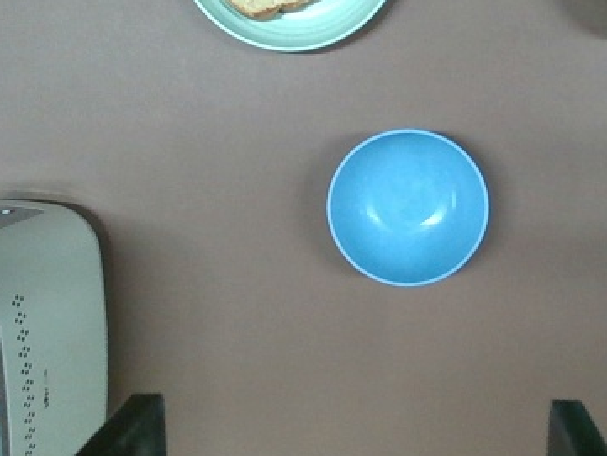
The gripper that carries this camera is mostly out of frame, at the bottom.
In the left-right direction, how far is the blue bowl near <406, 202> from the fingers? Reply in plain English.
Estimate: 1.6 centimetres to the right.
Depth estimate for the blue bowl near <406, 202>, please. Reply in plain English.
That's 59.8 centimetres.
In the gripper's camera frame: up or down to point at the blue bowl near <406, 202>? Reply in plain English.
Up, in the camera frame.
